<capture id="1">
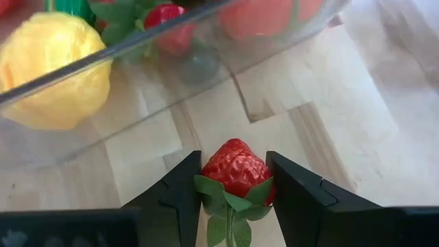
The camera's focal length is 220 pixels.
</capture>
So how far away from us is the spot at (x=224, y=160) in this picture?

8.9 centimeters.

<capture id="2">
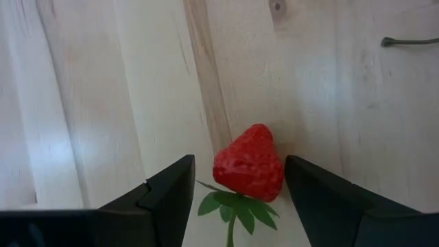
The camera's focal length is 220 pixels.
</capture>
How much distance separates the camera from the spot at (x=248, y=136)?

9.6 centimeters.

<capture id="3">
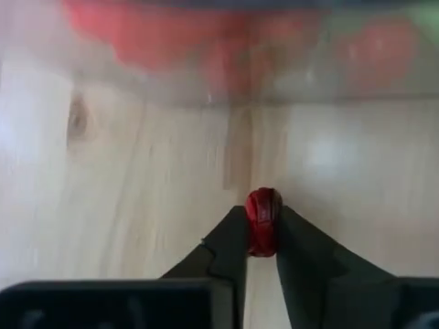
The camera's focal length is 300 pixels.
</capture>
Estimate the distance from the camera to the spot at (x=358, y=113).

10.9 centimeters.

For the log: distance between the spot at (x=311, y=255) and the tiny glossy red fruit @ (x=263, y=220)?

3.2 centimeters.

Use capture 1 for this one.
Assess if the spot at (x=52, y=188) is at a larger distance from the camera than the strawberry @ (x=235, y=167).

Yes.

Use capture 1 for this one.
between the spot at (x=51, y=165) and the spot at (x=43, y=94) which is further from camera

The spot at (x=51, y=165).

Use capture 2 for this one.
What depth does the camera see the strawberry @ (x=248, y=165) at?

8.7 centimeters.

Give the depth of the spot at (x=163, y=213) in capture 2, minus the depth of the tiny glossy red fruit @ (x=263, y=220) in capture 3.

-3.4 centimeters.

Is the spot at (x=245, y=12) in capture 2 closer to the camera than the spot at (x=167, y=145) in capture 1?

Yes.

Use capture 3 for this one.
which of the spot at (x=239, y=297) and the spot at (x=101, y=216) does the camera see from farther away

The spot at (x=101, y=216).

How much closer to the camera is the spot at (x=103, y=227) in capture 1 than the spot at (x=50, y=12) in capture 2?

11.0 centimeters.

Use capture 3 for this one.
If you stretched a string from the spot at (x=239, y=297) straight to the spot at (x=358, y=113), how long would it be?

8.0 centimeters.

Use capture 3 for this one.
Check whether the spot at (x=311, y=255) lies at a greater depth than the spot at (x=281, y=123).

No.

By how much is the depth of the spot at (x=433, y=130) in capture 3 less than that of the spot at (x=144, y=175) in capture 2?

2.4 centimeters.

